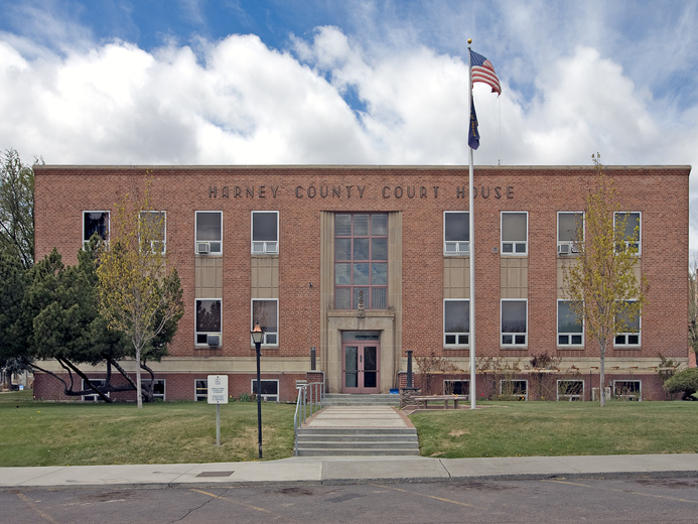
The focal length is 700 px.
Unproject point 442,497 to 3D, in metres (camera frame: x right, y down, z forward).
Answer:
(1.70, 4.26, 12.71)

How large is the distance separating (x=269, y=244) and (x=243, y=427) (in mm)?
12924

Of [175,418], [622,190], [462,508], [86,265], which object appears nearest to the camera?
[462,508]

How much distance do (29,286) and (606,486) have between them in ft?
67.1

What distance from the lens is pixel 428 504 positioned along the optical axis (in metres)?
12.1

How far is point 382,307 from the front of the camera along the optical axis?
31.3 metres

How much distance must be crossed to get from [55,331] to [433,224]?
16030 millimetres

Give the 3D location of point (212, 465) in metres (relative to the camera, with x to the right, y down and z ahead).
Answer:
(-3.22, 4.78, 16.48)

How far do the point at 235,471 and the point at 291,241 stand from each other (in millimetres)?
16572

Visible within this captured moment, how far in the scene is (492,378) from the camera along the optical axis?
2994 centimetres

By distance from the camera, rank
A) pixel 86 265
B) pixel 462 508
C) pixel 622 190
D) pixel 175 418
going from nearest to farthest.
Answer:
pixel 462 508
pixel 175 418
pixel 86 265
pixel 622 190

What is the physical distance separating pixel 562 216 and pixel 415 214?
6533 mm

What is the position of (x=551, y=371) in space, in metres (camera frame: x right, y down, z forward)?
(8.56, 4.62, 29.63)

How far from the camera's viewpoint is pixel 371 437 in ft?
61.2

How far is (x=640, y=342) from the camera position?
30731mm

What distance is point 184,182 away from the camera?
31.2m

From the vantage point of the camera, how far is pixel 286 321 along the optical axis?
1212 inches

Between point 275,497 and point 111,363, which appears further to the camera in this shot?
point 111,363

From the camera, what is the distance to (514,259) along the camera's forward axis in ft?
102

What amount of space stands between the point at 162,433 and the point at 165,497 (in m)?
5.78

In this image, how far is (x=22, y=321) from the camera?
81.1 ft

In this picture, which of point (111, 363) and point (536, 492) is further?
point (111, 363)

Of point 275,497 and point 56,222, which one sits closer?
point 275,497
